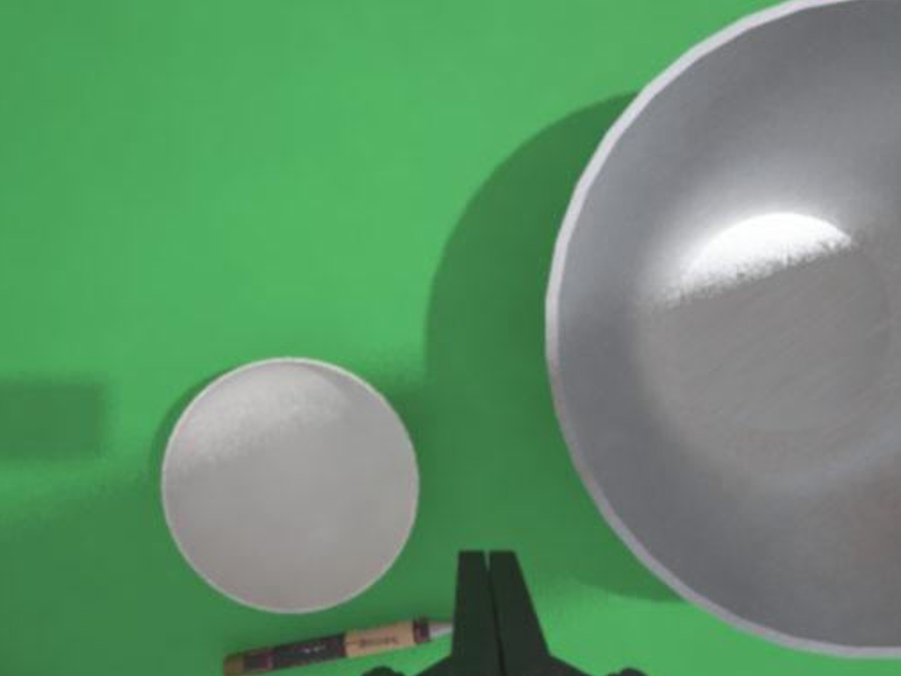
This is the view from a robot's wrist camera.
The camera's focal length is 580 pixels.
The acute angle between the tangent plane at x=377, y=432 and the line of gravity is 56 degrees.
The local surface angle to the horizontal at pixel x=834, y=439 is 9 degrees.
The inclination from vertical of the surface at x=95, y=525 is 90 degrees.
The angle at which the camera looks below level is 87 degrees.
